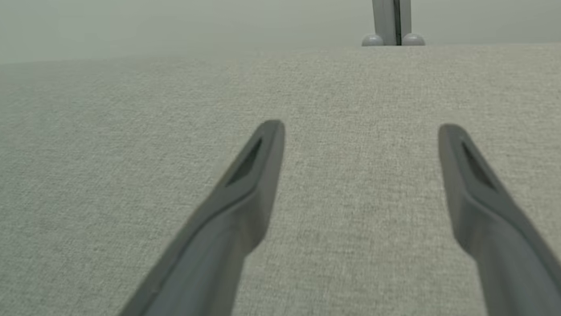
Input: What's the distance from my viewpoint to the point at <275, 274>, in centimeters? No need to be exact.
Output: It's about 20 centimeters away.
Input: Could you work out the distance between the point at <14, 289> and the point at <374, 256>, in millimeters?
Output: My estimate is 183 millimeters.
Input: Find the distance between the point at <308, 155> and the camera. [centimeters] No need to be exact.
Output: Looks like 25 centimeters.
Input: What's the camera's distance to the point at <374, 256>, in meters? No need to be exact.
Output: Depth: 0.19 meters.
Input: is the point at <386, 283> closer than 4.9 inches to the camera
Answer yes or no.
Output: no
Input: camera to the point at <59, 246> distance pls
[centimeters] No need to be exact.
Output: It's about 25 centimeters away.
